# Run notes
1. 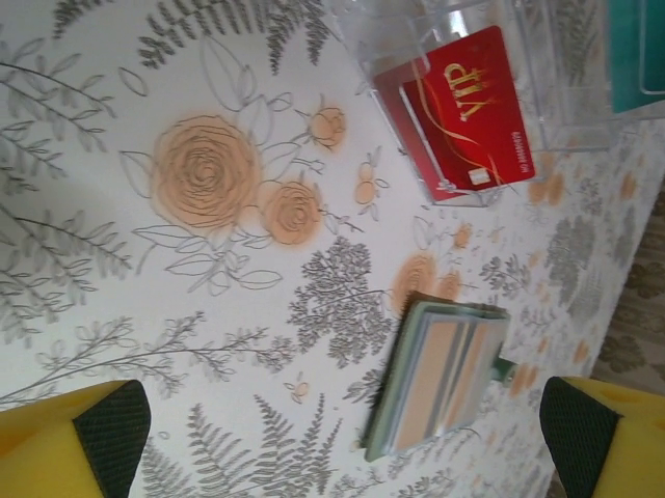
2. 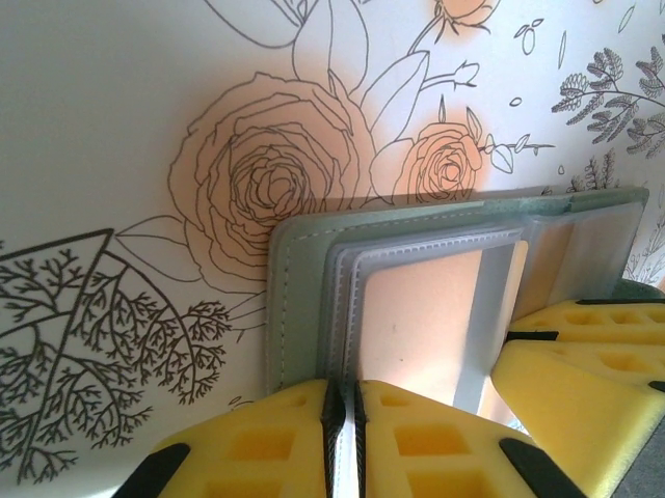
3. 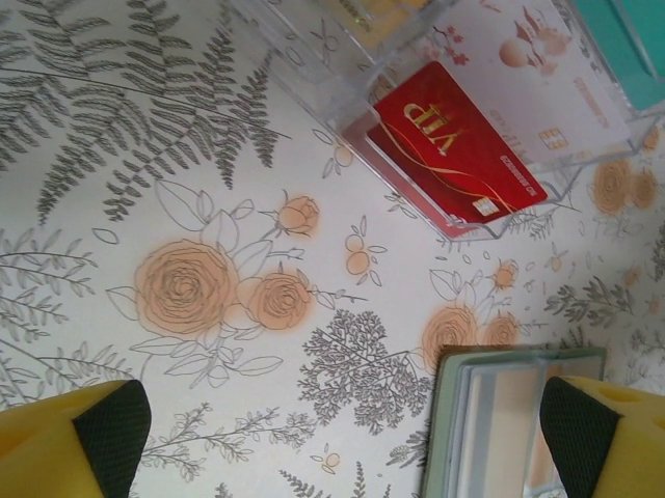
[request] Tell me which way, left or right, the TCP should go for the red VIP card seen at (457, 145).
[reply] My answer: right.
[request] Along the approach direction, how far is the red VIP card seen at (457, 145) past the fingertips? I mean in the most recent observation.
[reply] About 10.5 cm.
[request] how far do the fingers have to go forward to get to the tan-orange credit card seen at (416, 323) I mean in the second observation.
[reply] About 0.8 cm along the axis.
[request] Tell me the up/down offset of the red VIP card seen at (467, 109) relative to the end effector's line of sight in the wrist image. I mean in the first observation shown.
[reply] Estimate: 4.9 cm up.
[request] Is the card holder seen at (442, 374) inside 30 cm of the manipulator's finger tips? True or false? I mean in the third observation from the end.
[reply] true
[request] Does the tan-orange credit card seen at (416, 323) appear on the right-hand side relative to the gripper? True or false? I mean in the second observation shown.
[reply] true
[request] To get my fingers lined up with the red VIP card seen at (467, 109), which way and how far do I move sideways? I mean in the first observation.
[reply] 5.7 cm to the right or so.
